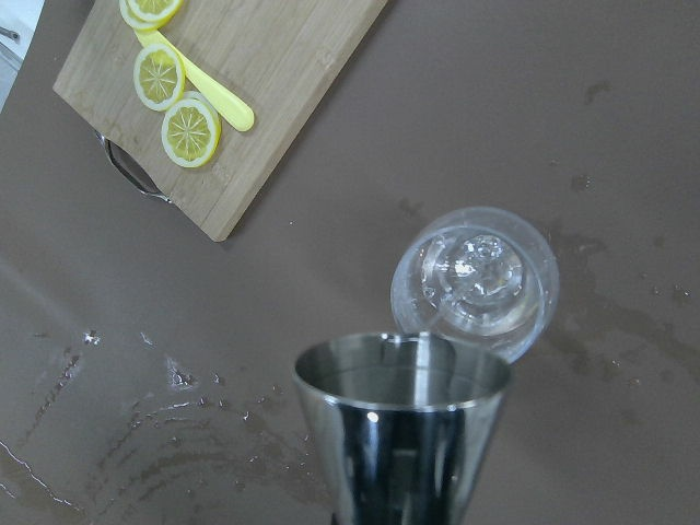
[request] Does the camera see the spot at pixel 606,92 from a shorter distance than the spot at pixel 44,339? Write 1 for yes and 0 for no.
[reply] 1
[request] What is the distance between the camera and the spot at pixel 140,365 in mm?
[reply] It's about 530 millimetres away.
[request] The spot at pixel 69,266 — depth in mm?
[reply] Estimated at 547 millimetres.
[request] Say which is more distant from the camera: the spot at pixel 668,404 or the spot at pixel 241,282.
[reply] The spot at pixel 241,282 is the farther one.
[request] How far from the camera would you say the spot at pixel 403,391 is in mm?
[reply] Around 243 millimetres.
